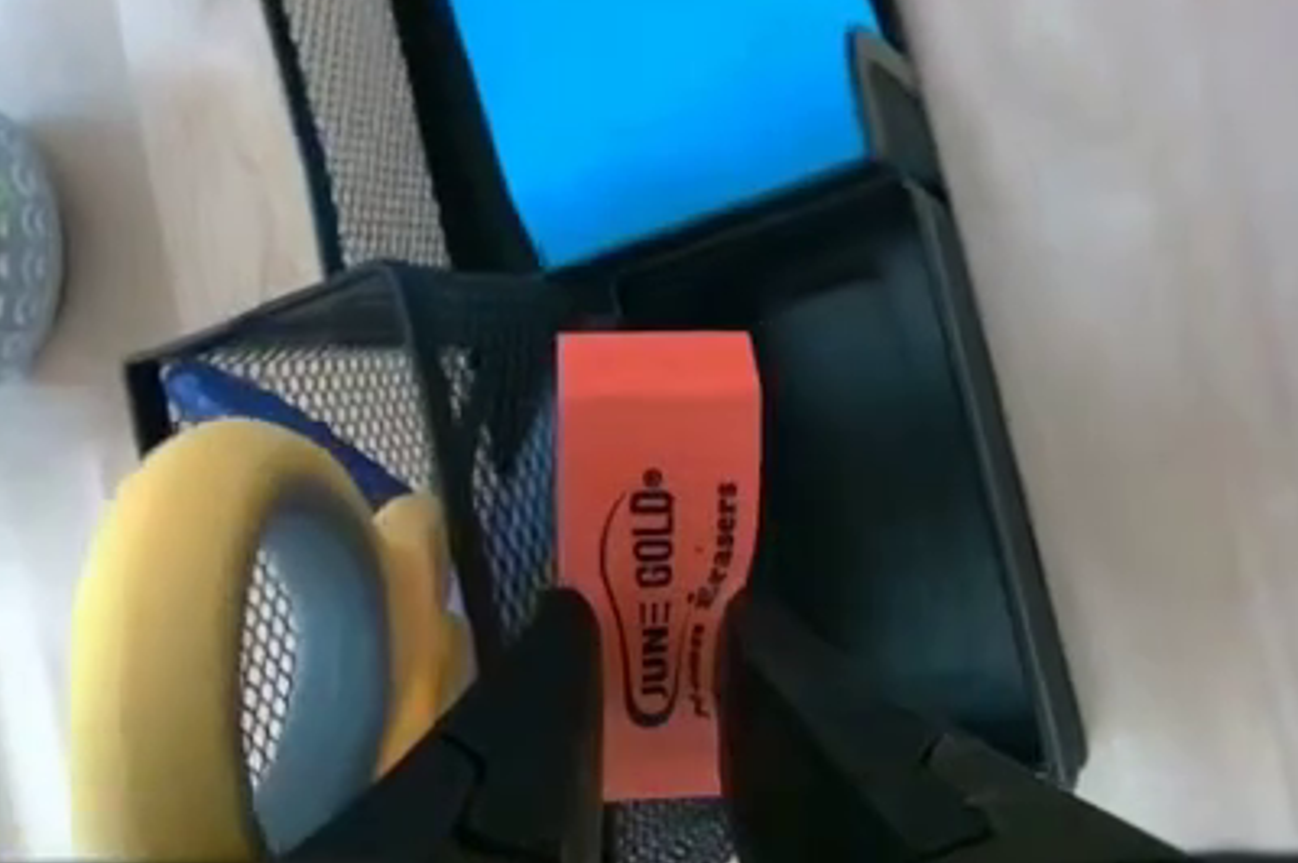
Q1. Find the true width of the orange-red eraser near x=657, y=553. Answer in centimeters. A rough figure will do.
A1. ~2 cm

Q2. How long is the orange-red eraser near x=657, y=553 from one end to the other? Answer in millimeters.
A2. ~48 mm

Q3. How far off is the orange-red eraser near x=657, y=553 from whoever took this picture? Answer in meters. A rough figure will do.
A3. ~0.10 m

